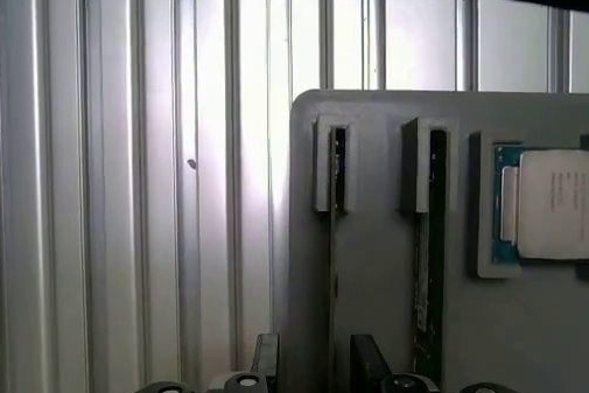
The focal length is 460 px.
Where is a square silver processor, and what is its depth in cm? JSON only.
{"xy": [561, 205], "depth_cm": 17.5}
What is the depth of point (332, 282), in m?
0.186
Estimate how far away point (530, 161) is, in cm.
17.5
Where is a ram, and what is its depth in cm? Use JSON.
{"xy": [429, 261], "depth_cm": 17.4}
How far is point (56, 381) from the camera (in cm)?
20.0
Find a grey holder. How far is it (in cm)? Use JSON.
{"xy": [374, 272], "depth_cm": 18.9}
